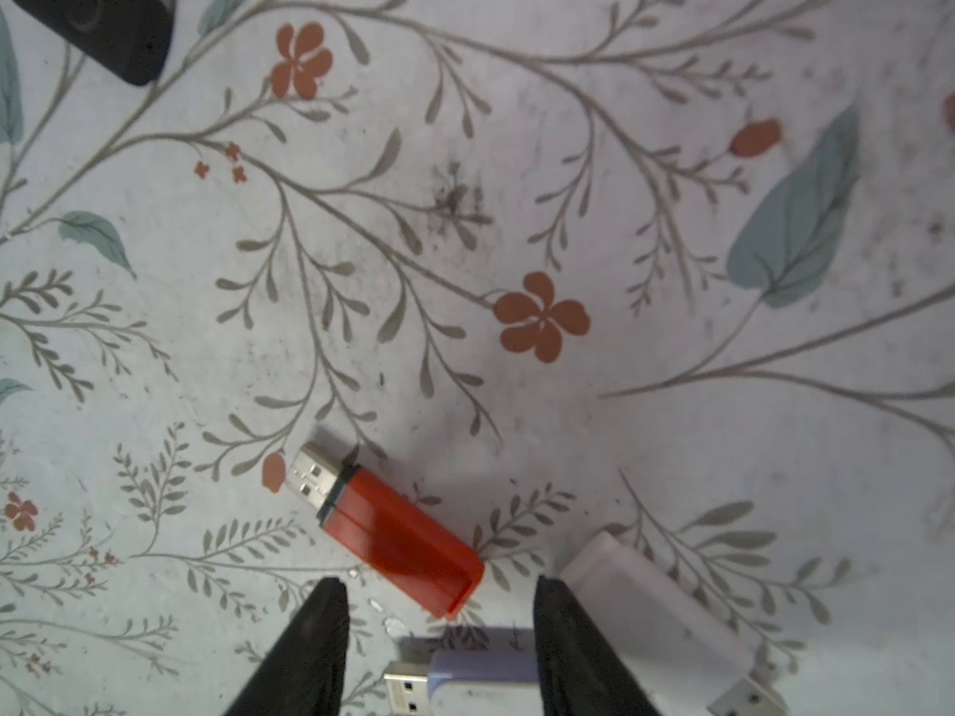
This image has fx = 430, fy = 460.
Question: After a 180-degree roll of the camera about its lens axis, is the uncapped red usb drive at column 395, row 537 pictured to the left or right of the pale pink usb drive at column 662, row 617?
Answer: right

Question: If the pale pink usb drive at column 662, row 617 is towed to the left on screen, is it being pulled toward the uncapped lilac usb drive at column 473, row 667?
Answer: yes

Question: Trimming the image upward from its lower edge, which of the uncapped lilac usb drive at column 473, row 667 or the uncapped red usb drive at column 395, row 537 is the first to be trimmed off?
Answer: the uncapped lilac usb drive

